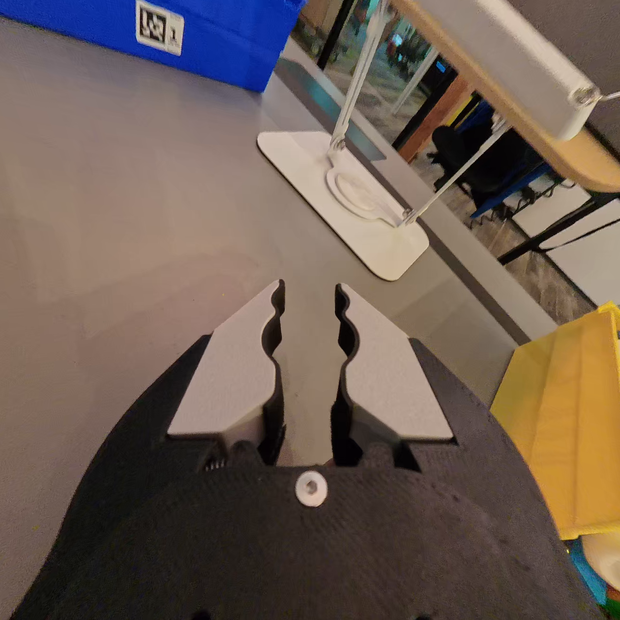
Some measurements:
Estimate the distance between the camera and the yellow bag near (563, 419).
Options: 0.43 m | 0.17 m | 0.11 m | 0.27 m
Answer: 0.17 m
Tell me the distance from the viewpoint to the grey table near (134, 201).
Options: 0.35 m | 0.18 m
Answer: 0.18 m
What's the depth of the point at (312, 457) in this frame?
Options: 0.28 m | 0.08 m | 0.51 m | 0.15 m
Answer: 0.15 m
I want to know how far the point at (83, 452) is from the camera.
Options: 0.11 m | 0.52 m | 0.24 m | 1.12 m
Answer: 0.11 m
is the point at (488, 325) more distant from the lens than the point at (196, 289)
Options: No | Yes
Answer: Yes
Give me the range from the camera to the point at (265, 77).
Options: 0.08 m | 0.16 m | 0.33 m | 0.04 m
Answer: 0.33 m
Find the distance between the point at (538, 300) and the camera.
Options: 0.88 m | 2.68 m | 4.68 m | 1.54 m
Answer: 2.68 m
